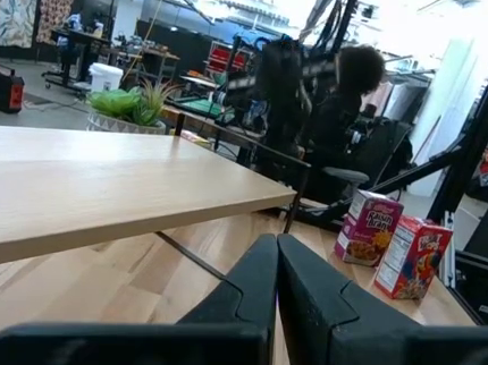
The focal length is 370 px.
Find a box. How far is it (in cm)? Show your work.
Location: (421, 239)
Opposite edges: (395, 298), (428, 222)
Apparent span = sqrt((428 - 395)^2 + (298 - 222)^2) = 83 px
Real span ≈ 12.7 cm
Depth = focal length * real span / apparent span = 370 * 12.7 / 83 = 56.6 cm
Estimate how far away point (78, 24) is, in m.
4.62
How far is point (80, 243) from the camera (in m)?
0.20
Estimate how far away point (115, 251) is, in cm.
46.5
